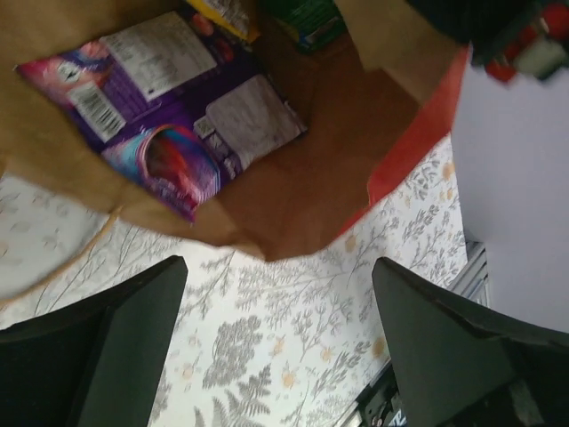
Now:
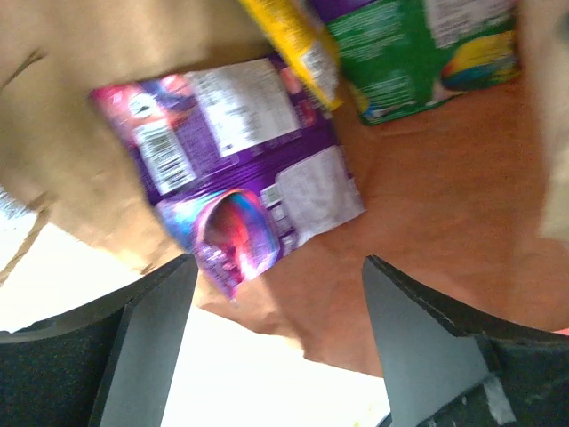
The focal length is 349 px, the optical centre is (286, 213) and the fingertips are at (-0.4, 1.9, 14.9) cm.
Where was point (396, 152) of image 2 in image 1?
[335, 70]
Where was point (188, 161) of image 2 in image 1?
[116, 109]
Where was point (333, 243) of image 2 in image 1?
[282, 162]
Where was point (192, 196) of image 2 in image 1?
[128, 137]
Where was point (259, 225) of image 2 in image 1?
[196, 153]
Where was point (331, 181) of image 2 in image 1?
[262, 107]
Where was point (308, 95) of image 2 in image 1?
[225, 34]
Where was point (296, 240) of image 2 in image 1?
[238, 162]
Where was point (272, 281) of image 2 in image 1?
[227, 203]
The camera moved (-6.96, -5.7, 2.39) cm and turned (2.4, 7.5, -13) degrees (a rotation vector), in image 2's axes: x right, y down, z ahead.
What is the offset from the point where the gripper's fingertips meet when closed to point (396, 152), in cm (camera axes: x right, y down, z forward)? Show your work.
Same point in image 1: (335, 70)
Lens distortion: small
With the camera's turn undone = (335, 70) rotated by (-2.4, -7.5, 13) degrees = (317, 98)
Disparity in x = 317 - 396 = -79 px
Pixels from centre = 317 - 286 = 31 px
Depth = (focal length * move right - pixels from centre * move ahead) / disparity = (349 * (-6.96) - 31 * 2.39) / (-79) = (-2429.04 - 74.09) / (-79) = -2503.13 / (-79) = 31.7 cm
Right of the camera = (x - centre x) * depth / focal length = (396 - 286) * 31.7 / 349 = 10.0 cm
Down from the camera = (y - centre y) * depth / focal length = (152 - 213) * 31.7 / 349 = -5.5 cm
Offset = (right, down, depth) - fingertips = (10.0, -5.5, 31.7) - (-0.4, 1.9, 14.9) = (10.4, -7.4, 16.8) cm
Is that point where the fingertips would close? no
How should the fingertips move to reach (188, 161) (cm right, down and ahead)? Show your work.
Same point in image 1: (116, 109)
Lens distortion: small
With the camera's turn undone = (116, 109) rotated by (-2.4, -7.5, 13) degrees = (87, 75)
Disparity in x = 87 - 188 = -101 px
Pixels from centre = 87 - 286 = -199 px
Depth = (focal length * move right - pixels from centre * move ahead) / disparity = (349 * (-6.96) - (-199) * 2.39) / (-101) = (-2429.04 - (-475.61)) / (-101) = -1953.43 / (-101) = 19.3 cm
Right of the camera = (x - centre x) * depth / focal length = (188 - 286) * 19.3 / 349 = -5.4 cm
Down from the camera = (y - centre y) * depth / focal length = (161 - 213) * 19.3 / 349 = -2.9 cm
Offset = (right, down, depth) - fingertips = (-5.4, -2.9, 19.3) - (-0.4, 1.9, 14.9) = (-5.0, -4.8, 4.4) cm
Is that point where the fingertips would close? no
